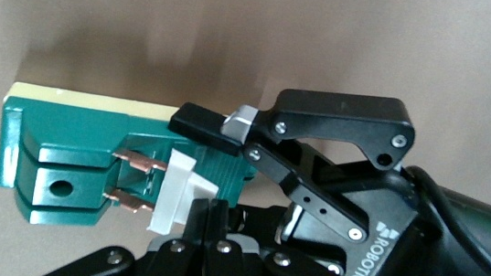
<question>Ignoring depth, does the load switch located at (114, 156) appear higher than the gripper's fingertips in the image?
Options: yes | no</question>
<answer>yes</answer>
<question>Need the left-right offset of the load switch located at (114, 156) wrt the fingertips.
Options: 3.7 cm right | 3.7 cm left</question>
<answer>3.7 cm left</answer>
